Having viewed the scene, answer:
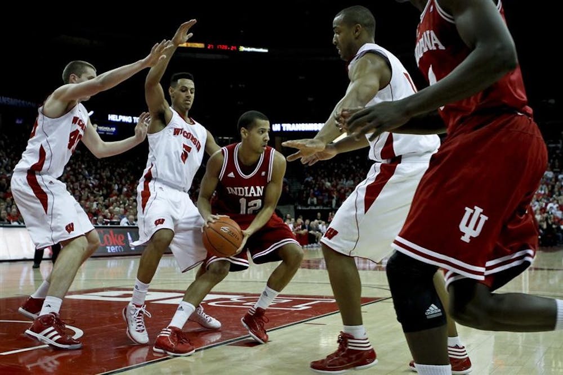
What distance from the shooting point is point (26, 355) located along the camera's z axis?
3764mm

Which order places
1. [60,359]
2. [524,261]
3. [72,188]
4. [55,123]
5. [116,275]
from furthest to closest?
[72,188] → [116,275] → [55,123] → [60,359] → [524,261]

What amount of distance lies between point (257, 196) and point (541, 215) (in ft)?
63.4

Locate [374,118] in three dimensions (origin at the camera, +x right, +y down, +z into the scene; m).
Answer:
(0.31, -0.23, 1.96)

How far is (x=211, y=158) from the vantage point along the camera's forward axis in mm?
4758

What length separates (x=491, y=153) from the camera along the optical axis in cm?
207

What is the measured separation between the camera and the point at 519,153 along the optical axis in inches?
81.8

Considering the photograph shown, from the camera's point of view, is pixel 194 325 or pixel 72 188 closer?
pixel 194 325

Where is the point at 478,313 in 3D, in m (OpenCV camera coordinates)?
(0.70, 0.45, 2.10)

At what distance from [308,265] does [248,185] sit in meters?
7.90

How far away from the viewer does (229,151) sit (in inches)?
188

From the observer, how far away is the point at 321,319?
5.16 metres

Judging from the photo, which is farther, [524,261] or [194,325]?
[194,325]

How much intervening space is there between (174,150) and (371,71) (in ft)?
7.06

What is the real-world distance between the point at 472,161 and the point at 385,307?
4.10 meters

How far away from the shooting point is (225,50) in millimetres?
29891

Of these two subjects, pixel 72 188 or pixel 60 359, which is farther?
pixel 72 188

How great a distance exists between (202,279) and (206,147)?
1526 mm

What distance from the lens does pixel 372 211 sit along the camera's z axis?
11.6 feet

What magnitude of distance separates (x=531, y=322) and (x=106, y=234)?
48.4ft

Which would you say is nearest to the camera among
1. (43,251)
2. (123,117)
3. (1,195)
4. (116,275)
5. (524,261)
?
(524,261)

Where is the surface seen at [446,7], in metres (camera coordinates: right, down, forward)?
(0.58, -0.63, 2.07)

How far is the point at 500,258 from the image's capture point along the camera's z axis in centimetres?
215
